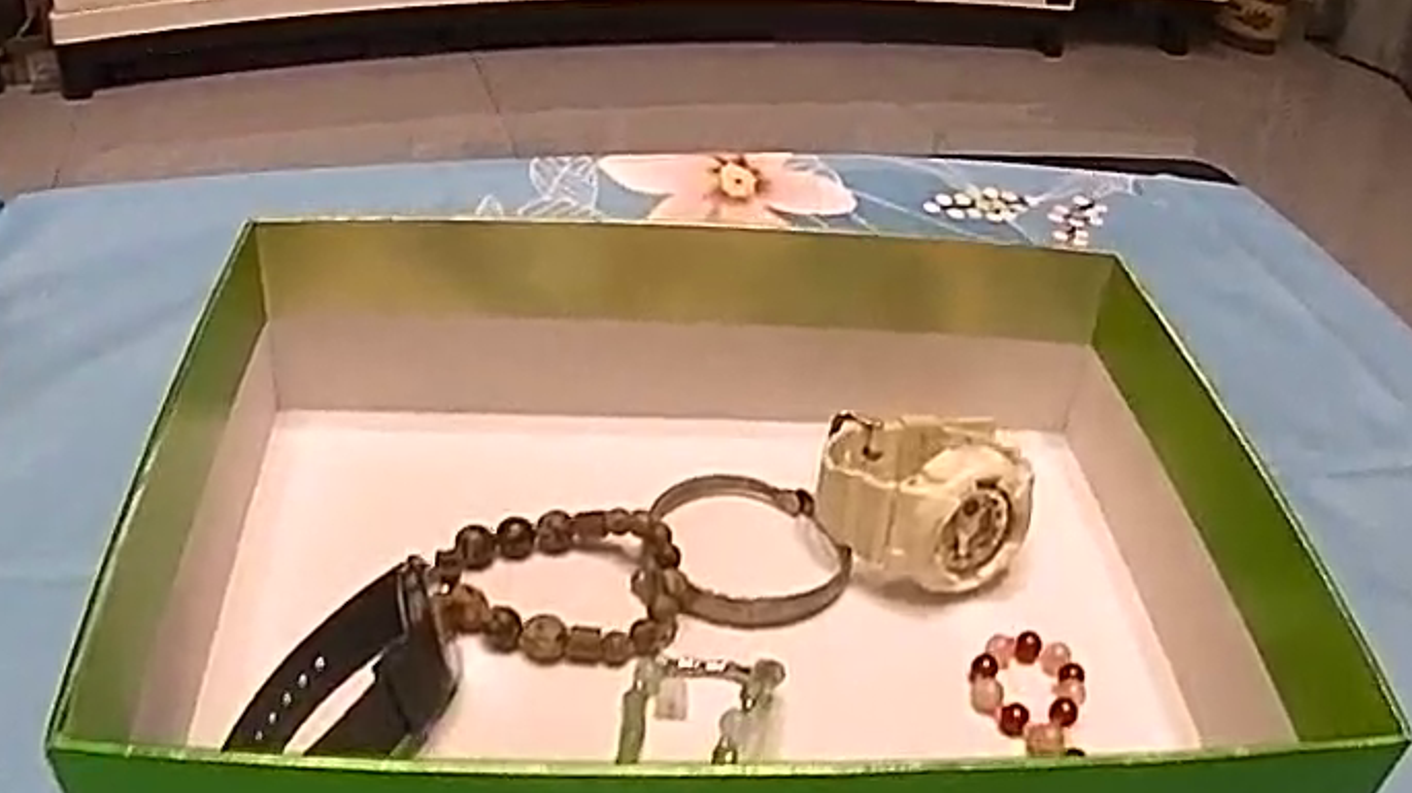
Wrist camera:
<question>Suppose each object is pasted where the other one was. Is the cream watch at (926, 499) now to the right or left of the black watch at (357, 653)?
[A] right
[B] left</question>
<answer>B</answer>
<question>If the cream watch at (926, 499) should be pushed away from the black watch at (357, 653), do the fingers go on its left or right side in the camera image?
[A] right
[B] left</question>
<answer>B</answer>
